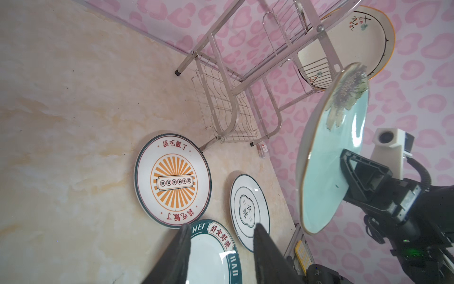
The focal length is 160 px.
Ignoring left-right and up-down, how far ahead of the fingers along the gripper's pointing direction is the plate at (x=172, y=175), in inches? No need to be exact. Close to 8 in.
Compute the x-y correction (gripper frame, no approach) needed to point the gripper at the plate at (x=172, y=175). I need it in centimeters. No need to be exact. Shift 10 cm left and 12 cm down.
